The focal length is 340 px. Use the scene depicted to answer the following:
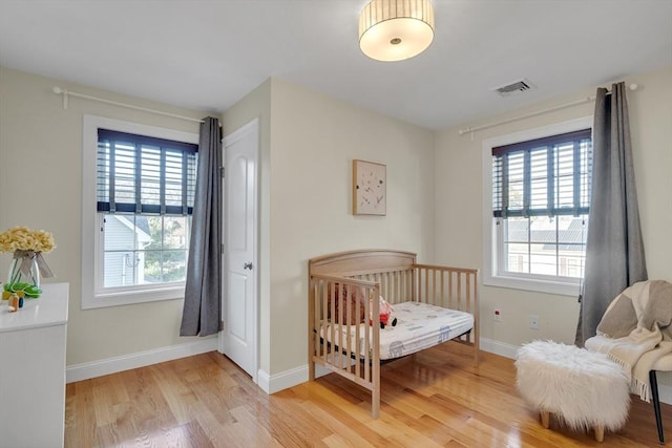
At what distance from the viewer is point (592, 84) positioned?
2.54 m

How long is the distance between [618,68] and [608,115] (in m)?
0.32

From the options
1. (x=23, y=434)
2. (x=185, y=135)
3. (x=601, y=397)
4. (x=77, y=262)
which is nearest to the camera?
(x=23, y=434)

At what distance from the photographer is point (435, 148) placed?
148 inches

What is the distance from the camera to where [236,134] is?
9.47 feet

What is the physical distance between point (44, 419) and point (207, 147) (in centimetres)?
225

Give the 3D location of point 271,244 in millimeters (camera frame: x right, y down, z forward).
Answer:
(-462, 150, 2398)

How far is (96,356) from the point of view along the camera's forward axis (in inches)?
102

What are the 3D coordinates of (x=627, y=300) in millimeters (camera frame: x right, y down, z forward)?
(1930, 508, 2223)

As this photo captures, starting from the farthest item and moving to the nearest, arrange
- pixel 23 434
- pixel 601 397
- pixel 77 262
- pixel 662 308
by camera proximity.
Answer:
pixel 77 262, pixel 662 308, pixel 601 397, pixel 23 434

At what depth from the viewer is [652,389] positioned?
183 centimetres

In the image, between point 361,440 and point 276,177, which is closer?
point 361,440

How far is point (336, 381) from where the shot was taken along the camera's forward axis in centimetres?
255

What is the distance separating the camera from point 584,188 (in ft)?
8.80

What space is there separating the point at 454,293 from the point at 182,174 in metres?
2.82

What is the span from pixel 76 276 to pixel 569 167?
3982 millimetres

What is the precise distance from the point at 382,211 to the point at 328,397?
5.40 feet

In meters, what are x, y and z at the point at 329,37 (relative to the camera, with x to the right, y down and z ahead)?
(-0.04, -1.08, 1.95)

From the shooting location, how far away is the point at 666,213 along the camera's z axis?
2.29 m

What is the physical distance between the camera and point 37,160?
2.38m

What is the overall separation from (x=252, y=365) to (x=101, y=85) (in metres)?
2.43

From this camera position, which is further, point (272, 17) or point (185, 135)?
point (185, 135)

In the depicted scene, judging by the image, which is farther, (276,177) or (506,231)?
(506,231)
